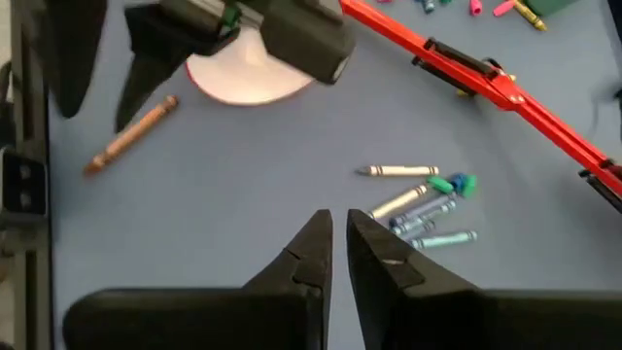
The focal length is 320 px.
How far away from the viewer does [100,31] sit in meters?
0.147

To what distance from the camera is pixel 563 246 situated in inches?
14.17

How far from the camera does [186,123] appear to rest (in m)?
0.268

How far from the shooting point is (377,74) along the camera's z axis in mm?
332

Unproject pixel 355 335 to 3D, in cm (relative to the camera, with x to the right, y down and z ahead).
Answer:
(4.1, 14.1, 27.3)

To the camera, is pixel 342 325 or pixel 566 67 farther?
pixel 566 67

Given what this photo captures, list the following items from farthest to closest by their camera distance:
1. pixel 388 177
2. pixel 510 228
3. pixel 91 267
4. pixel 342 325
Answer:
pixel 510 228 → pixel 388 177 → pixel 342 325 → pixel 91 267

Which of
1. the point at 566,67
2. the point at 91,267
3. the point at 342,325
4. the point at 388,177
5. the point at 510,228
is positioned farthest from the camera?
the point at 566,67

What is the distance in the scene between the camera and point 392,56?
34.1 centimetres

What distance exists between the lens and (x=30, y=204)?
0.201 meters

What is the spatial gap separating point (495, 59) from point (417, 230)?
0.806 ft

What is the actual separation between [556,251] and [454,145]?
17.1 cm

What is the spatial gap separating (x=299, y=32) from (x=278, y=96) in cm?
18.6

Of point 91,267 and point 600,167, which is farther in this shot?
point 600,167

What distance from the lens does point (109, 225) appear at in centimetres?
23.8

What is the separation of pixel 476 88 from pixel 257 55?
0.225 meters

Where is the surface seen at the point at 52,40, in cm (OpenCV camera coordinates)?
(-10.2, -5.3, 12.6)

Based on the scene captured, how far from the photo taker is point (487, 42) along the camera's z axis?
388 millimetres

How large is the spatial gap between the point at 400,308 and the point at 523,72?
0.448 m

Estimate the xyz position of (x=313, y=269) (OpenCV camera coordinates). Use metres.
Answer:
(0.001, 0.020, 0.066)

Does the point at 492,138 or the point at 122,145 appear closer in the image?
the point at 122,145

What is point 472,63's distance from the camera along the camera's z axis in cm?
31.7

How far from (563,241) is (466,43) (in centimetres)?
25.7
